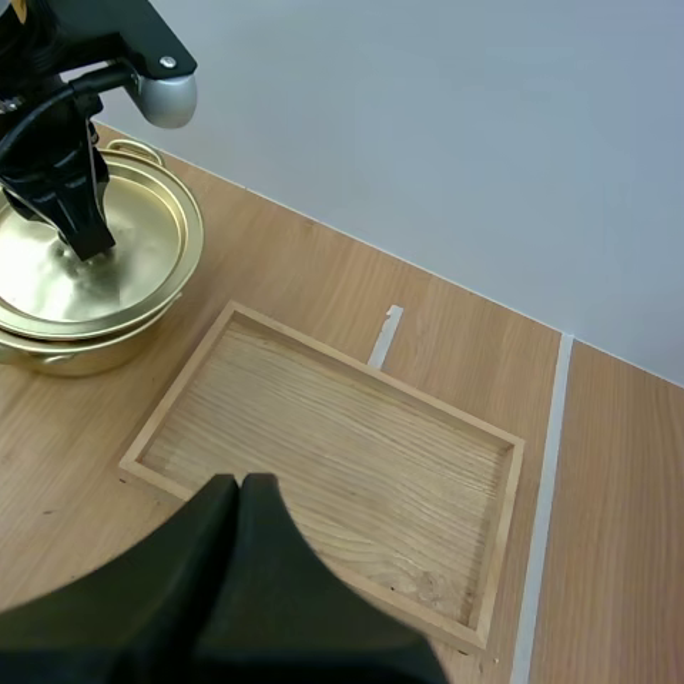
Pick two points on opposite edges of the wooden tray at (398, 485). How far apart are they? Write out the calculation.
Actual size ≈ 26.0 cm
Edges: (177, 378), (504, 552)
Apparent size = sqrt((504 - 177)^2 + (552 - 378)^2) = 370 px
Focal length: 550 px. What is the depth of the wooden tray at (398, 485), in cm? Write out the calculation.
Depth = focal length * actual size / apparent size = 550 * 26.0 / 370 = 38.6 cm
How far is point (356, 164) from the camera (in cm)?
47.7
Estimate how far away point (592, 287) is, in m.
0.481
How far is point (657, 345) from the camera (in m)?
0.501
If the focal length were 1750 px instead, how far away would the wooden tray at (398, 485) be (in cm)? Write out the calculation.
Depth = focal length * actual size / apparent size = 1750 * 26.0 / 370 = 123.0 cm
